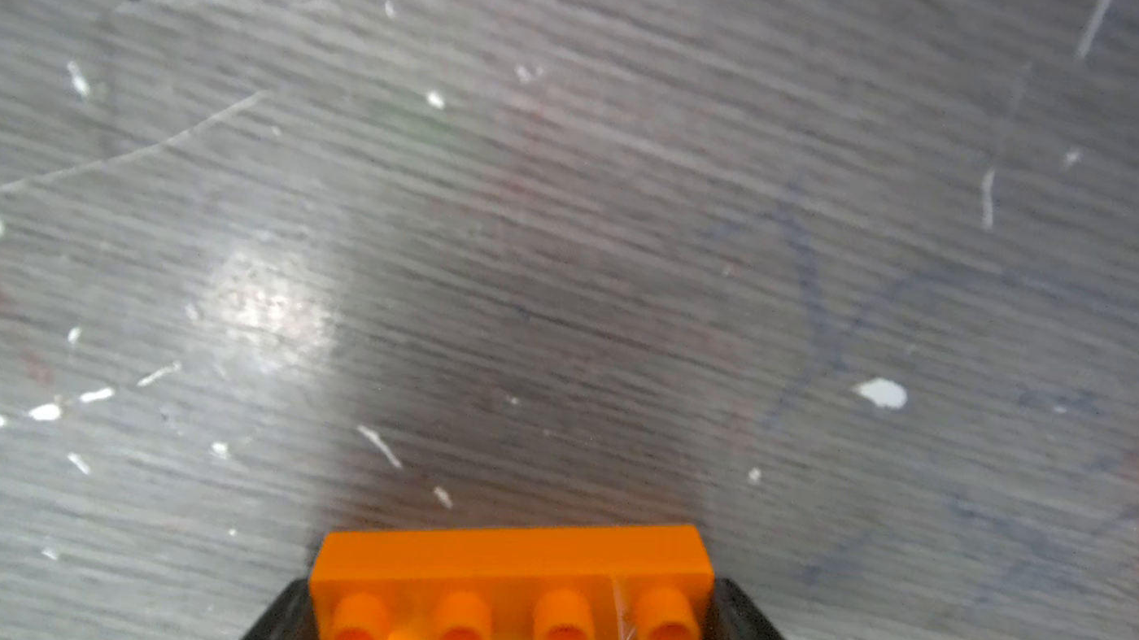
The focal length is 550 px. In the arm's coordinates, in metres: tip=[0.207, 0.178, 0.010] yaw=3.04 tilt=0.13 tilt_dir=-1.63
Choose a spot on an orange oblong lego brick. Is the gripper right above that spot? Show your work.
Orange oblong lego brick: at (531, 624)
Going straight down, the gripper lands at: (534, 604)
Offset right in the image ≈ -0.001 m
Offset up in the image ≈ 0.005 m, ignoring height (the point only appears below the landing spot because of the viewpoint)
Image right, in the arm's axes = (cos(yaw), sin(yaw)) = (cos(3.04), sin(3.04)) = (-0.995, 0.101)
Image up, in the arm's axes = (-sin(yaw), cos(yaw)) = (-0.101, -0.995)
Move = offset right · image right + offset up · image up = -0.001 · (-0.995, 0.101) + 0.005 · (-0.101, -0.995) = (0.000, -0.005) m
New position = tip + move = (0.207, 0.178) + (0.000, -0.005) = (0.207, 0.173) m
Length of the move = √(0.000² + (-0.005)²) = 0.005 m
Lined up (within 0.02 m)? 0.005 < 0.02, so yes
